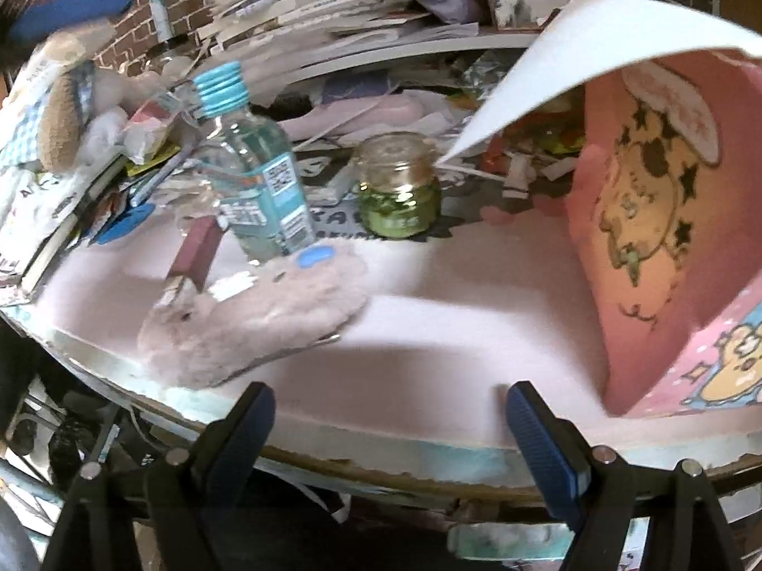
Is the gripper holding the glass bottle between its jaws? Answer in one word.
No
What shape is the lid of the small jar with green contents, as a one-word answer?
Round
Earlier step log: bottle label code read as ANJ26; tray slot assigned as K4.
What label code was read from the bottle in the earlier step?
ANJ26
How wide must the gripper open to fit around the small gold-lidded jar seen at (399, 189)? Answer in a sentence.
I'd say 1.8 inches.
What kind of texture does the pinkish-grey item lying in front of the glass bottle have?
Soft and furry
